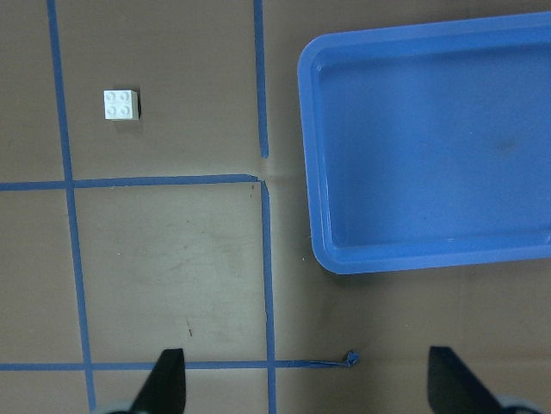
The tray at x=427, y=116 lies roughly 38 centimetres from the fingertips.
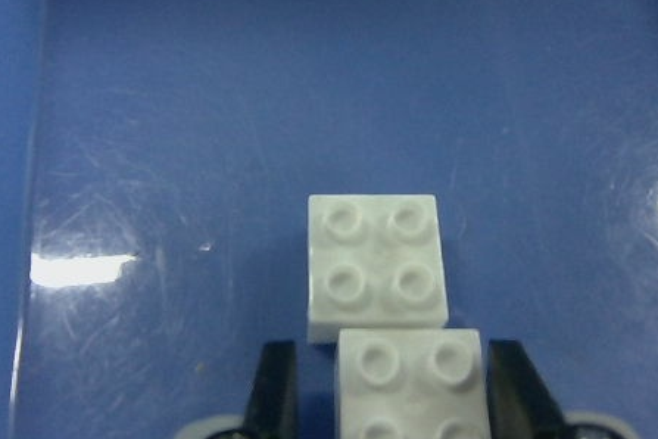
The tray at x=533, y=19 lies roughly 13 centimetres from the fingertips.
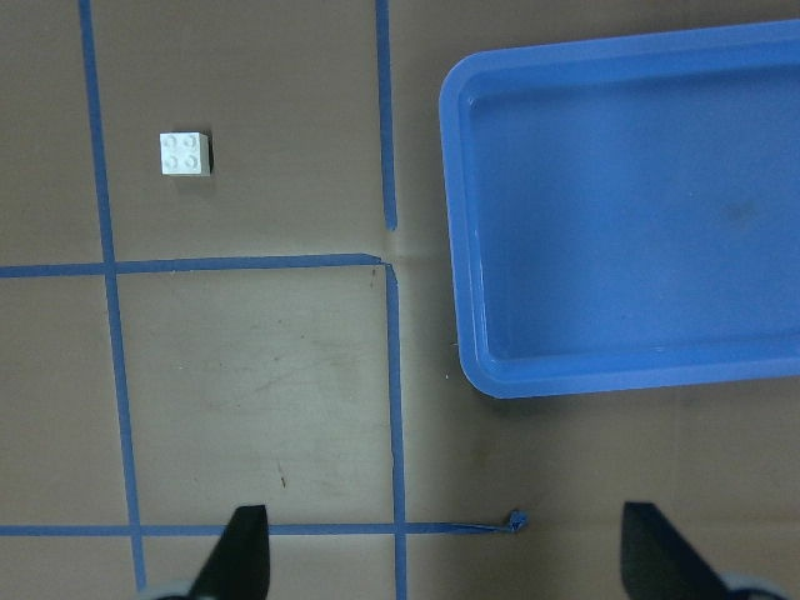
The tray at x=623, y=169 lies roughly 38 centimetres from the fingertips.
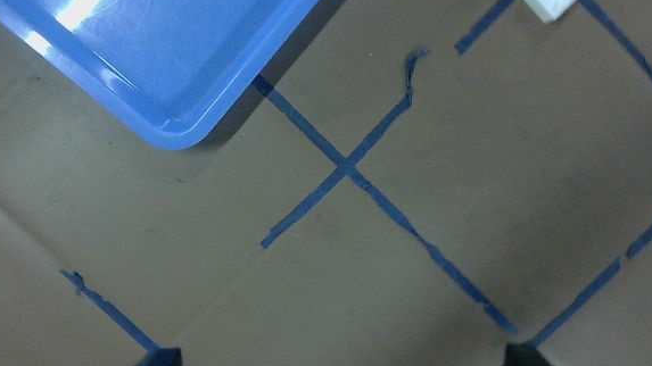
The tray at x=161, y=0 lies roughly 36 centimetres from the fingertips.
